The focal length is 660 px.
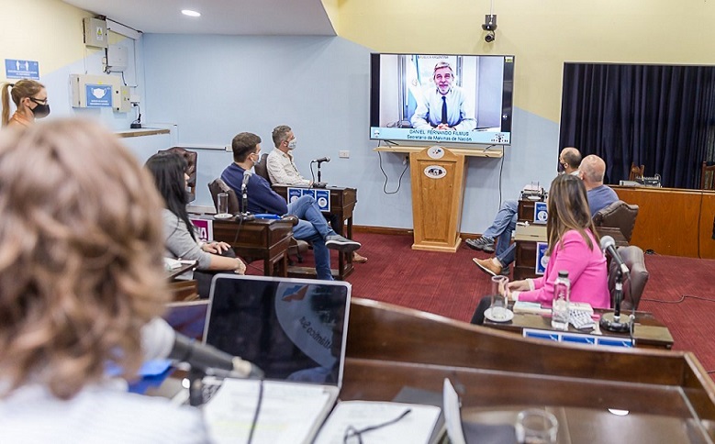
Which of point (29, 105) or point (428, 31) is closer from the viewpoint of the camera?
point (29, 105)

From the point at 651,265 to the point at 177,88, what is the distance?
17.4 feet

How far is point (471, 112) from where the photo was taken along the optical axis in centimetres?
643

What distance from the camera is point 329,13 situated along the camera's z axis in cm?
648

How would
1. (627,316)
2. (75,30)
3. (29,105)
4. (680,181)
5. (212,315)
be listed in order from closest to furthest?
(212,315) → (627,316) → (29,105) → (75,30) → (680,181)

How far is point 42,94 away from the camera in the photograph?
4.38 metres

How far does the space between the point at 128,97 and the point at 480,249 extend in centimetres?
409

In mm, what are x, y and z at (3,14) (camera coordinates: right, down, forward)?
(-3038, -1783, 5625)

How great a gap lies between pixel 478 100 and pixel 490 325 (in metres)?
4.46

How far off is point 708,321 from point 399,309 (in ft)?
12.4

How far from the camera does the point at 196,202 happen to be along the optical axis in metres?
7.64

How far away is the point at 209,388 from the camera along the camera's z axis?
1308 mm

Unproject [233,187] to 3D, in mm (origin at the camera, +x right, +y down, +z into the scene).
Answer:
(-928, -258, 4914)

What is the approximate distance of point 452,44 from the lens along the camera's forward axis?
6586mm

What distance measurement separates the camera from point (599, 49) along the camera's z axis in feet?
20.7

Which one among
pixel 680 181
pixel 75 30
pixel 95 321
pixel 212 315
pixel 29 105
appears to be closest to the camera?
pixel 95 321

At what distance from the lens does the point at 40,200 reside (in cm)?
60

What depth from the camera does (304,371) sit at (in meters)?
1.39

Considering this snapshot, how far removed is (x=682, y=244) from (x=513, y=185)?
65.2 inches

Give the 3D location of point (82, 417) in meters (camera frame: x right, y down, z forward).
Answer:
(-0.25, 0.18, 0.60)

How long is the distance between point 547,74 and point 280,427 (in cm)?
594

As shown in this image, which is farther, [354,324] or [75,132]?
[354,324]
